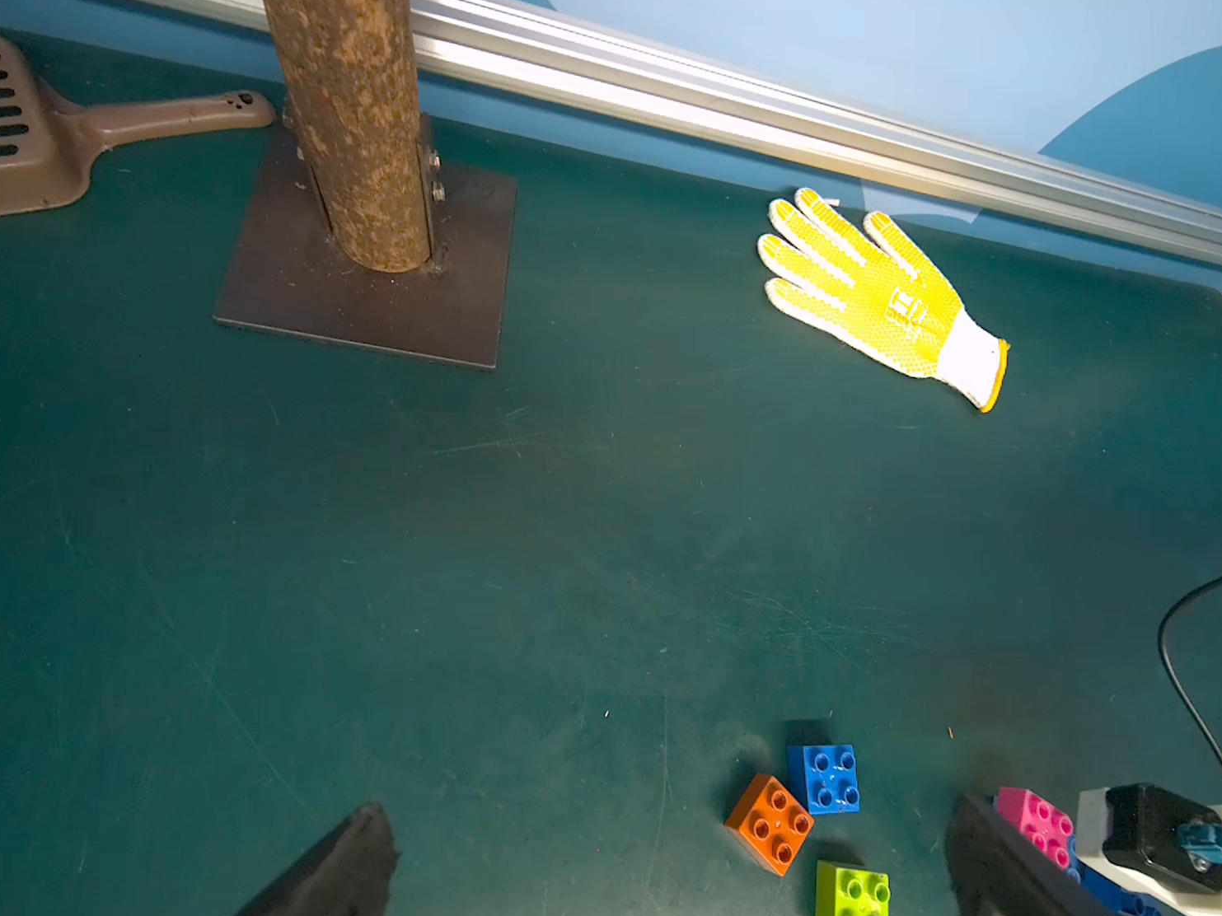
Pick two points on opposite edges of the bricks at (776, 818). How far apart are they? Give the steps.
Actual span ≈ 3.3 cm
Edge pixels: (746, 847), (796, 800)
Span in the image = √((796 − 746)² + (847 − 800)²) = 69 px
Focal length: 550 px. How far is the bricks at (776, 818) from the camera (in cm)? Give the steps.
Distance from the camera = focal length × actual span / span in the image = 550 × 3.3 / 69 = 26.3 cm
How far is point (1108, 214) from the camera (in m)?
0.460
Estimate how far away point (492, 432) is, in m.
0.317
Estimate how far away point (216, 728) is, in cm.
24.0
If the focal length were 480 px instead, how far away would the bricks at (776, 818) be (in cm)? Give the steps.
Distance from the camera = focal length × actual span / span in the image = 480 × 3.3 / 69 = 23.0 cm
